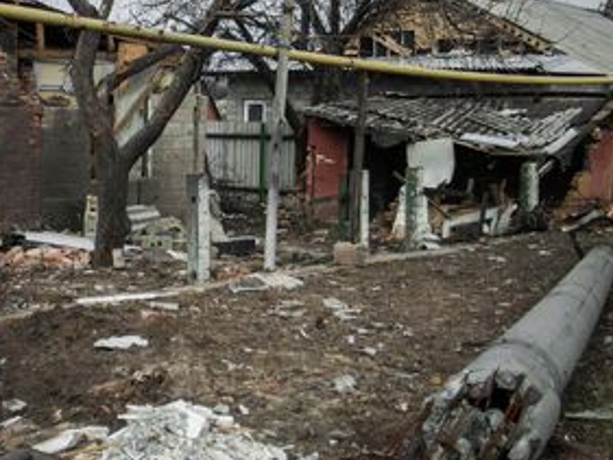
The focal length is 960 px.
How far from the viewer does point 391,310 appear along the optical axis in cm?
885

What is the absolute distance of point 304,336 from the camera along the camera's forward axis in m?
7.45

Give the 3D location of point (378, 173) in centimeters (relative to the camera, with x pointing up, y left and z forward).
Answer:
(106, -131, 1833)

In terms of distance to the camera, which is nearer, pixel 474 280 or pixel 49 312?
pixel 49 312

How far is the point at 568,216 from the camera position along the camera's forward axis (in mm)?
17809

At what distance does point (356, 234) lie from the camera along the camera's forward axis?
44.4 ft

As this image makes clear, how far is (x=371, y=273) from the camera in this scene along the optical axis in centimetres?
1095

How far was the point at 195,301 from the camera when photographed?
27.8 feet

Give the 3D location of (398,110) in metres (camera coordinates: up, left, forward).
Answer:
(2.25, -1.67, 18.37)

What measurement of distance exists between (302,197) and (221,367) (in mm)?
12874

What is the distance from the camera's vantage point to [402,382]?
6.38m

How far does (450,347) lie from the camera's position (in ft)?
24.7

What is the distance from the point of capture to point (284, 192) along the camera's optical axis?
2041cm

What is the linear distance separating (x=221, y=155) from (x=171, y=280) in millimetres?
11231

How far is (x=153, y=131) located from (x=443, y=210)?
6.28 metres

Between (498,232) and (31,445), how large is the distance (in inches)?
516

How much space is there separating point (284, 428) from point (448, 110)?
14.0 meters

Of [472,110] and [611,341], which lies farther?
[472,110]

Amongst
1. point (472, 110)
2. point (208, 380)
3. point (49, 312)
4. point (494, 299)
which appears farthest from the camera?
point (472, 110)

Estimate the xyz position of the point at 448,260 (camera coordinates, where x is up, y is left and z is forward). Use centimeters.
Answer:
(-39, -177, 1265)

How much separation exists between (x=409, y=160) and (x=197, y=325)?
32.8 feet

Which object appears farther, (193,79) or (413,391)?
(193,79)

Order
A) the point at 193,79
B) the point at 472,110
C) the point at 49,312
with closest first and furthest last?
the point at 49,312 → the point at 193,79 → the point at 472,110
